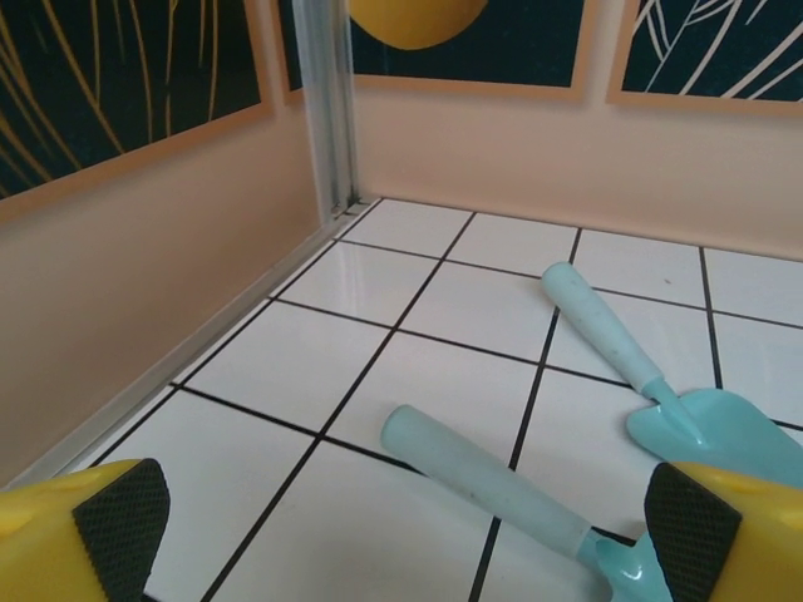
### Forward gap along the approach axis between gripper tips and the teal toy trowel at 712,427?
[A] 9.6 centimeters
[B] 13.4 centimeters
B

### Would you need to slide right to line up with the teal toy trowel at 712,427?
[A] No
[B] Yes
B

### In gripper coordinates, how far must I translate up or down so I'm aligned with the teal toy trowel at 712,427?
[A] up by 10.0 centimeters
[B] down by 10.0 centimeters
B

